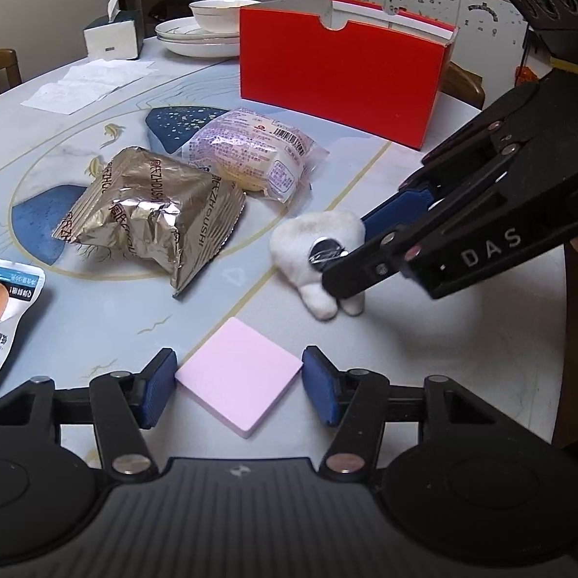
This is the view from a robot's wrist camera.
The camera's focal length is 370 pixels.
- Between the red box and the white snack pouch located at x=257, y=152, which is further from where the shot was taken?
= red box
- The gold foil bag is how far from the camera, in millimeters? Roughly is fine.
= 186
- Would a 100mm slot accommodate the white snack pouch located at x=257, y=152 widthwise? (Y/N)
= Y
